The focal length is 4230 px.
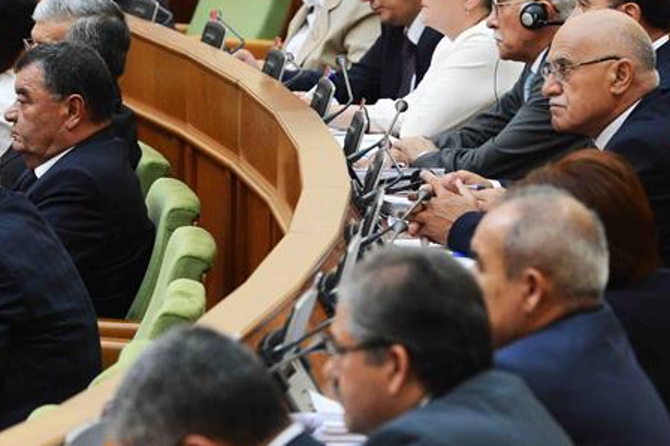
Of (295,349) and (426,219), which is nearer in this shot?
(295,349)

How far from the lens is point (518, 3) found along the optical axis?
8670mm

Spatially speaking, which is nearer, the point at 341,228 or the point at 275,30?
the point at 341,228

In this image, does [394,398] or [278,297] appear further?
[278,297]

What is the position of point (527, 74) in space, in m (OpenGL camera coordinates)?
(0.40, 0.31, -8.80)

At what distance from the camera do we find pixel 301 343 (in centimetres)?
518

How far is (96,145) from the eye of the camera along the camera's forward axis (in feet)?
26.7

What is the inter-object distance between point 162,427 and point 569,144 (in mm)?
4464

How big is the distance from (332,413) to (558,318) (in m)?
0.49

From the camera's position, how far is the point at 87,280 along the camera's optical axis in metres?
8.15

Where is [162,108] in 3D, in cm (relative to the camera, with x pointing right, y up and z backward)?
(-42, 28, -1020)

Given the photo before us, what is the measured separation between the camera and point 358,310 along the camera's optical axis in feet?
13.6

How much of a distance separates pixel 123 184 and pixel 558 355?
3.51 meters

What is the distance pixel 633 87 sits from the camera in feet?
25.4

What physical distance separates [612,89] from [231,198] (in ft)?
5.67

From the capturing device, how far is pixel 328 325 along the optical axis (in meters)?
5.13

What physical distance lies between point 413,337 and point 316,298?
1.30m

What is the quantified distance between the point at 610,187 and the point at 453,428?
132 centimetres

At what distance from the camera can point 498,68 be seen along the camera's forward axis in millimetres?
9383

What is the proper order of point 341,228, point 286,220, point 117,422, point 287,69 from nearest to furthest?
point 117,422 → point 341,228 → point 286,220 → point 287,69

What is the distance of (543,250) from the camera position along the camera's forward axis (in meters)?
4.74

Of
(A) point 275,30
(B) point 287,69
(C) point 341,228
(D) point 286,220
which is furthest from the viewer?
(A) point 275,30

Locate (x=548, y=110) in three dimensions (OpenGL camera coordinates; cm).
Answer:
(42, 22, -826)
